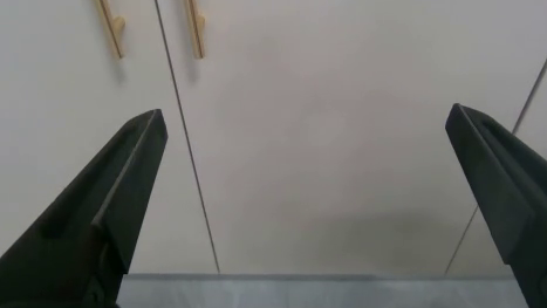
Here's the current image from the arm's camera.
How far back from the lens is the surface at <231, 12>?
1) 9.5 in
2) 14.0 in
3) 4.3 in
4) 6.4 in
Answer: 2
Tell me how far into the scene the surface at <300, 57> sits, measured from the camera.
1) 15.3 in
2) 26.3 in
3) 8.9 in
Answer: 1
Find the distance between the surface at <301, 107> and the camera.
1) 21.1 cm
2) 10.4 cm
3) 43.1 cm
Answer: 3
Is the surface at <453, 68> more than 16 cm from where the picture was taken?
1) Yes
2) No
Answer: 1
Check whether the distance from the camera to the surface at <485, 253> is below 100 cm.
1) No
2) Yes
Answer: 2
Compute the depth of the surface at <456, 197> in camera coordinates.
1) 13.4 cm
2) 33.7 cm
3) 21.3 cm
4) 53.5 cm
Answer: 4
